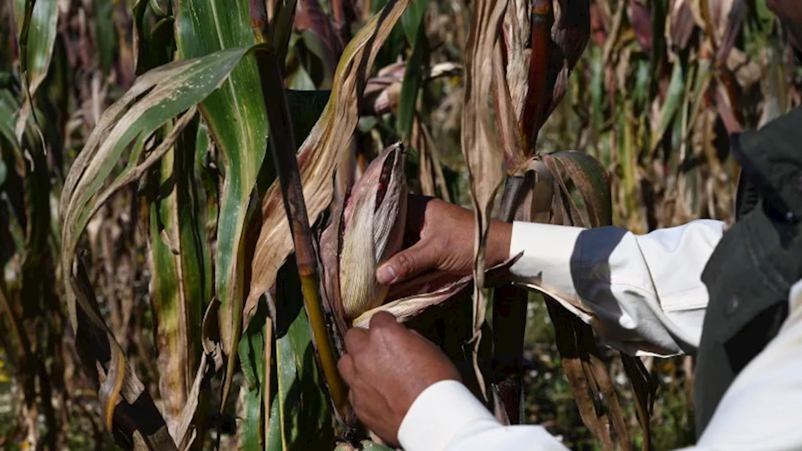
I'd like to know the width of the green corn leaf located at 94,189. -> Close to 0.08 m.
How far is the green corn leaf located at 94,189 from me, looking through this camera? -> I'd estimate 1.84 m.
